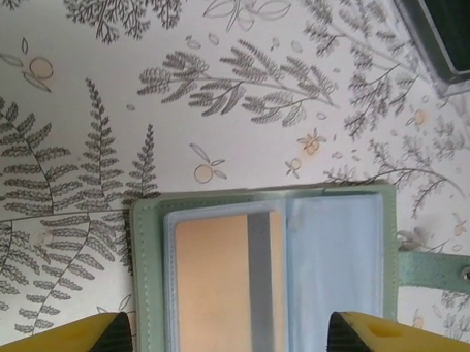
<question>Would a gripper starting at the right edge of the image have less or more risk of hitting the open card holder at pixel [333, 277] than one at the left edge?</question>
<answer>More</answer>
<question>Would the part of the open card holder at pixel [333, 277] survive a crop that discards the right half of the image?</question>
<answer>No</answer>
